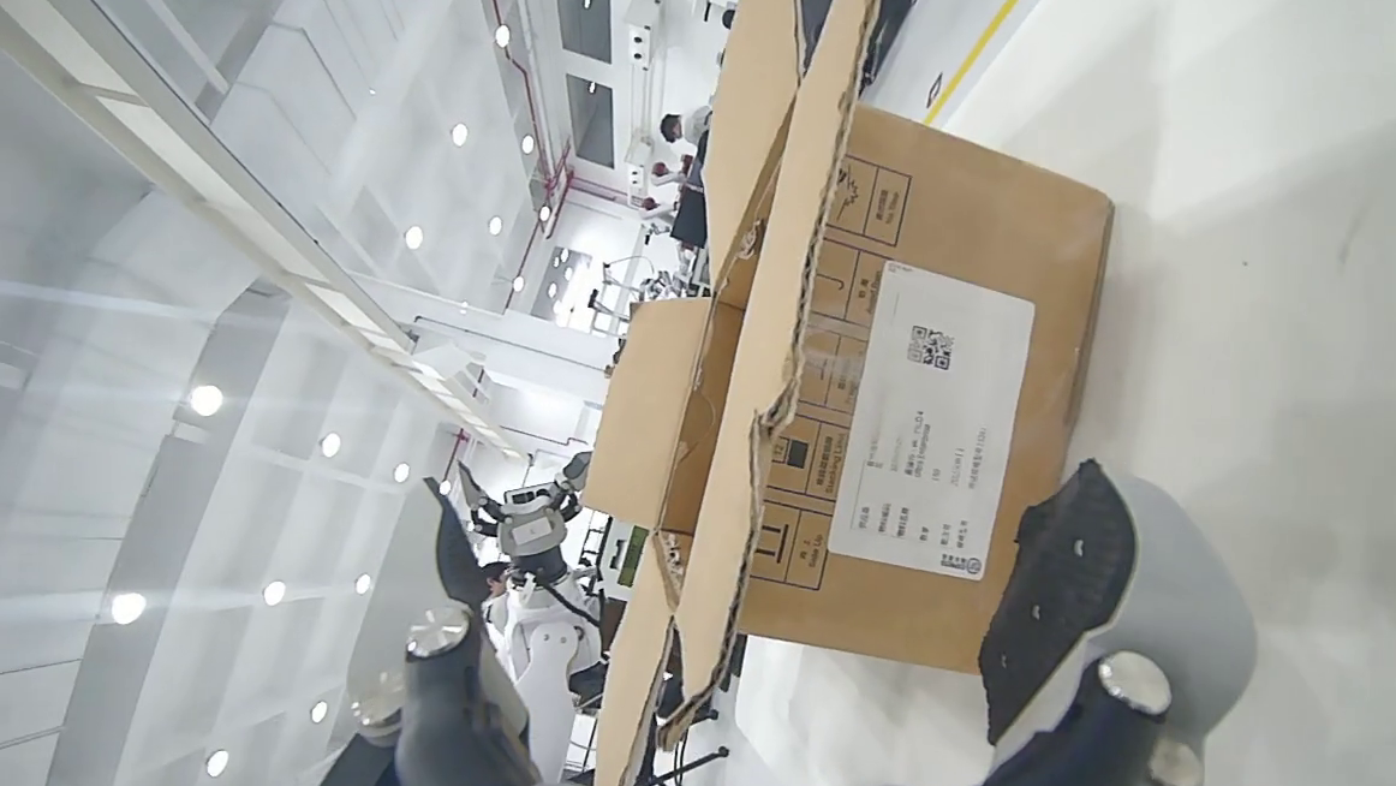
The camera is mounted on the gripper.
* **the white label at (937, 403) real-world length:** 12.9 centimeters
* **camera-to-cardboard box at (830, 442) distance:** 24.4 centimeters
